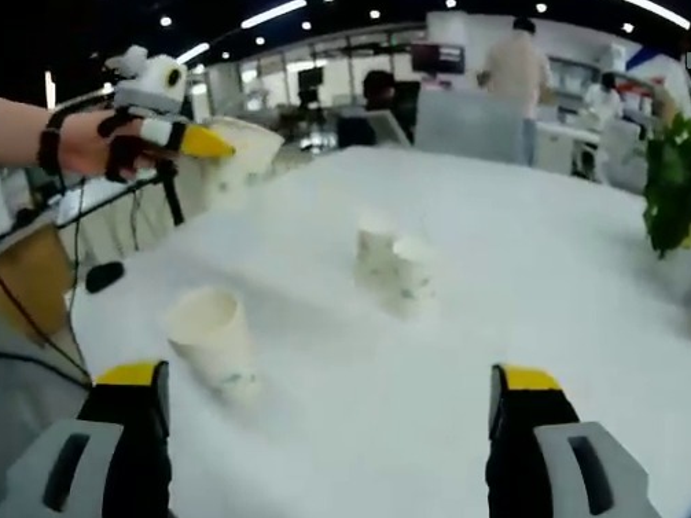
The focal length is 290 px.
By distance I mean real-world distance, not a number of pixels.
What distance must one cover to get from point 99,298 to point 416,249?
54.2cm

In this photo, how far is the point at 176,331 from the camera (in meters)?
0.208

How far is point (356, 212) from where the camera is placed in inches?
24.46

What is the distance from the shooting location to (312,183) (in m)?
0.811

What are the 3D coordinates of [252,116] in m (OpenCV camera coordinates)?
(-1.724, -2.657, 4.776)

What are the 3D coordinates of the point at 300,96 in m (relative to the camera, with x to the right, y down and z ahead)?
(-0.770, -2.847, 4.528)

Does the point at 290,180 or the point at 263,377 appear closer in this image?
the point at 263,377

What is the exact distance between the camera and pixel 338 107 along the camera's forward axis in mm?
4813

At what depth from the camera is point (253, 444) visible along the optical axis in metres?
0.214

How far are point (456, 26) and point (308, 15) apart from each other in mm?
2649

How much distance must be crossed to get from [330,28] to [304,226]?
18.756 feet

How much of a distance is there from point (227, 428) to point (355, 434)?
11.9 cm

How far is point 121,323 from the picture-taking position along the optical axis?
1.127ft

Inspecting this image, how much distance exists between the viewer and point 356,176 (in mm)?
839

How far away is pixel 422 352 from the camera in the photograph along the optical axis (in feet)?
0.980

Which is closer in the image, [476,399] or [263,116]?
[476,399]

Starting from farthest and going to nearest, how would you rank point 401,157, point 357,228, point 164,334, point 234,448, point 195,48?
point 195,48, point 401,157, point 357,228, point 164,334, point 234,448

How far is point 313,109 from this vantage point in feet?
15.691

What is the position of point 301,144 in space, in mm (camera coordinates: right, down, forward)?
(-780, -2056, 4946)

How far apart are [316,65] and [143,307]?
19.309ft

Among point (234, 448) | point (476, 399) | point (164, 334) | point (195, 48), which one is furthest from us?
point (195, 48)

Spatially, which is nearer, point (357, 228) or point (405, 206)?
point (357, 228)

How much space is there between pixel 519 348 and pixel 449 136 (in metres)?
0.953
